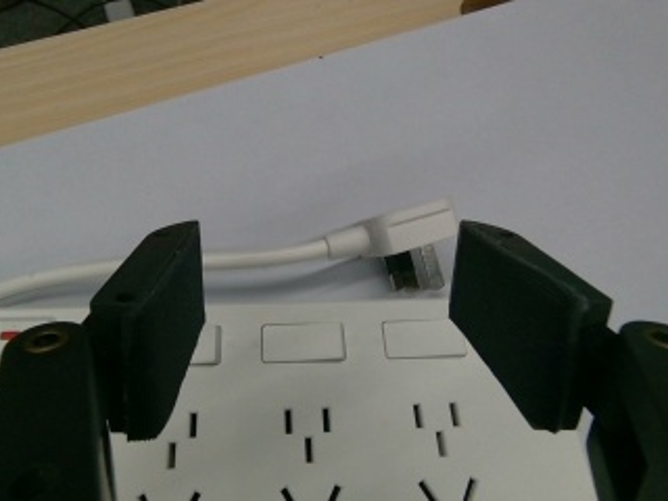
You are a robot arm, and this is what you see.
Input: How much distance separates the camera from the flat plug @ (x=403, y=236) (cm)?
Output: 18 centimeters
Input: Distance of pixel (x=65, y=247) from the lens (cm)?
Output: 19 centimeters
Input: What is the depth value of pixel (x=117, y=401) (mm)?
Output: 71 millimeters
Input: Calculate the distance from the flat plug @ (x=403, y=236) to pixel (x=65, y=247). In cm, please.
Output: 15 centimeters
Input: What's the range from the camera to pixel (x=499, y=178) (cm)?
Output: 24 centimeters
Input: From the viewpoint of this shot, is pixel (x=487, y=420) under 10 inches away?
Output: Yep
